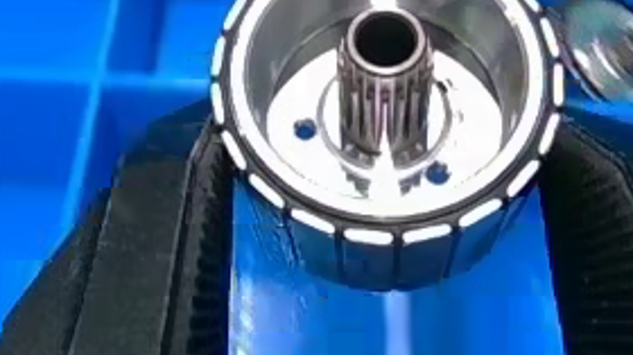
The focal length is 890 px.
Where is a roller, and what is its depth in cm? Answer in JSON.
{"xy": [387, 105], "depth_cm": 8.6}
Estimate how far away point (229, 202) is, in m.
0.088
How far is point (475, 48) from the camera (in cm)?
9.9
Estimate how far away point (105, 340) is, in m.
0.062
